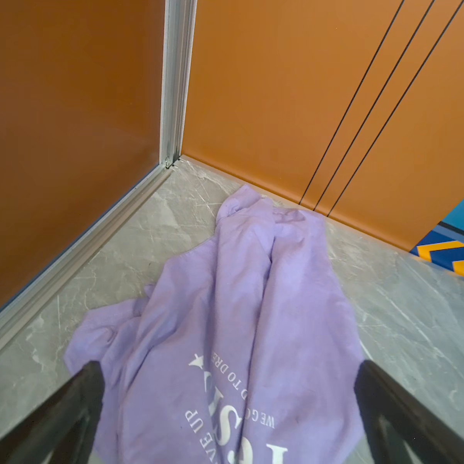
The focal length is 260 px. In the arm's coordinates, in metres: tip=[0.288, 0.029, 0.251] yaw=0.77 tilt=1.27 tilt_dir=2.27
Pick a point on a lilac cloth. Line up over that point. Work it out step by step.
Lilac cloth: at (231, 356)
Where the gripper would land: below the image
Error right in the image ~ 0.051 m
Error up in the image ~ 0.088 m
Image right, in the arm's axes = (cos(yaw), sin(yaw)) = (cos(0.77), sin(0.77)) = (0.718, 0.696)
Image up, in the arm's axes = (-sin(yaw), cos(yaw)) = (-0.696, 0.718)
Move = error right * image right + error up * image up = 0.051 * (0.718, 0.696) + 0.088 * (-0.696, 0.718) = (-0.025, 0.099) m
New position = tip + move = (0.288, 0.029) + (-0.025, 0.099) = (0.263, 0.128) m
Length of the move = sqrt((-0.025)**2 + 0.099**2) = 0.102 m
Lined up already (within 0.02 m)? 0.102 >= 0.02, so no
